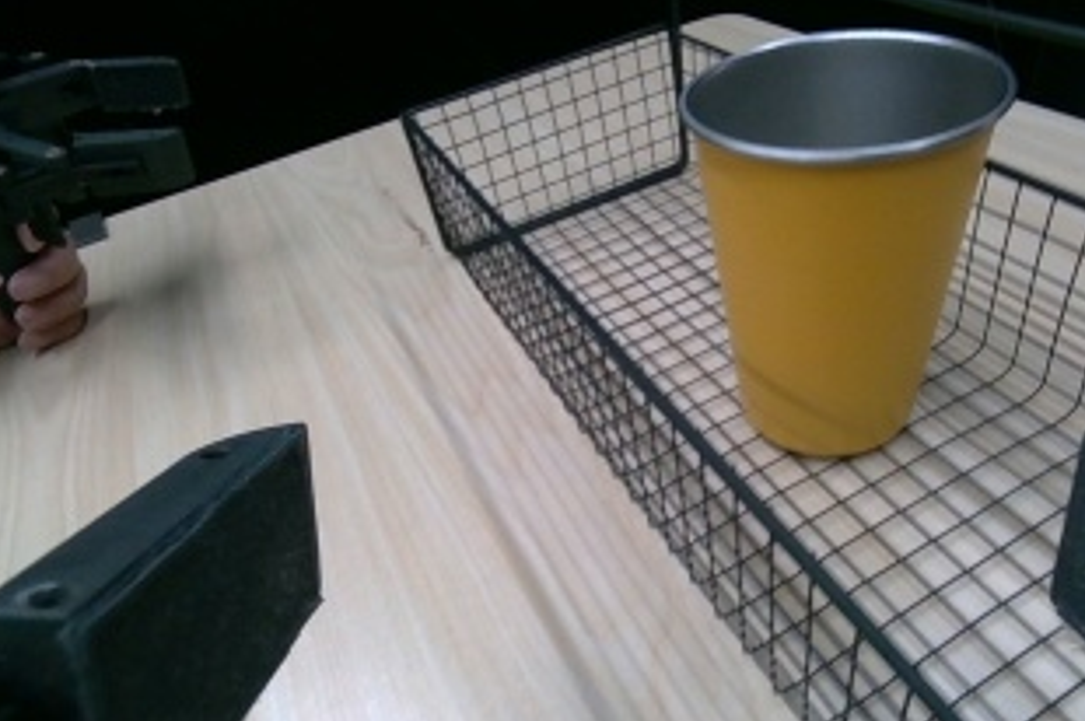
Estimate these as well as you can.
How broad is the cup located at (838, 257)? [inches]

Approximately 2.7in.

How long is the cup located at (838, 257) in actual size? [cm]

Approximately 12.2cm.

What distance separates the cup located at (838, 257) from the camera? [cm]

Approximately 19.2cm.

